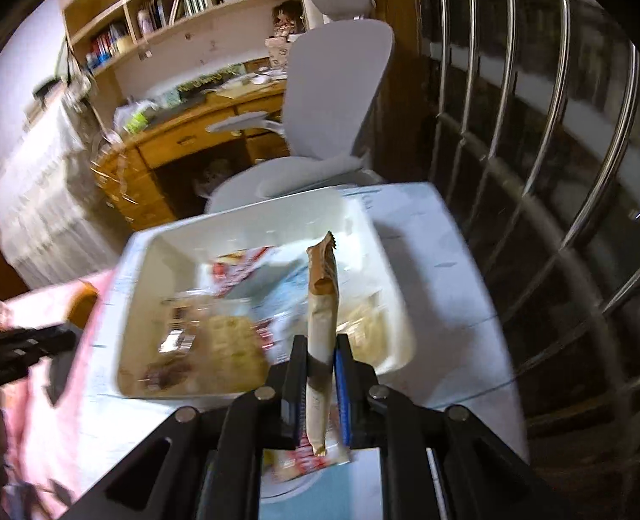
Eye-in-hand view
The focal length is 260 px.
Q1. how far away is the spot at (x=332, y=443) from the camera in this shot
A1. 21.2 cm.

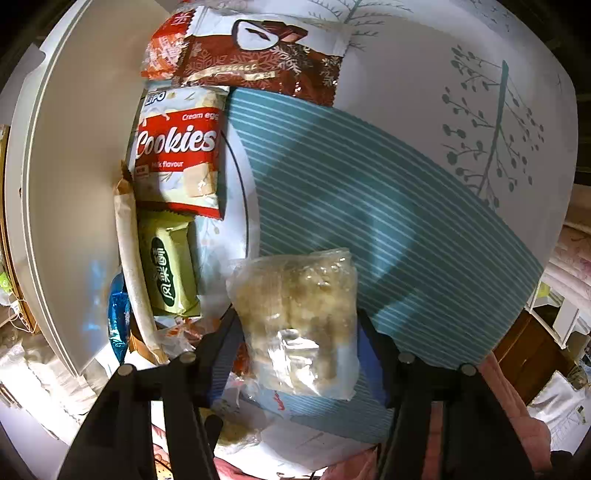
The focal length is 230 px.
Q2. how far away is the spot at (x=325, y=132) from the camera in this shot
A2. 10.0 cm.

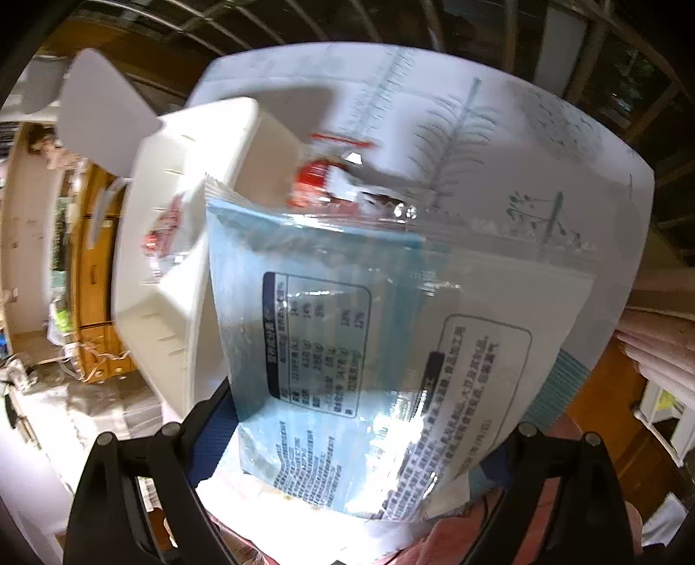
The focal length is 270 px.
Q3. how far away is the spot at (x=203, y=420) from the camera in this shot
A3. 7.3 cm.

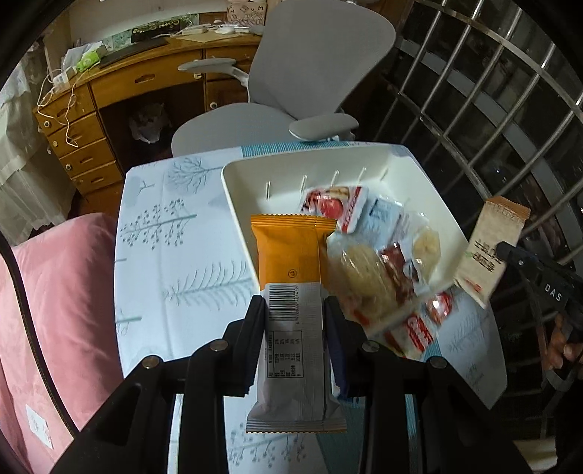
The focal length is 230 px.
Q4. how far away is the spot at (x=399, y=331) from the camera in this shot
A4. 27.7 cm.

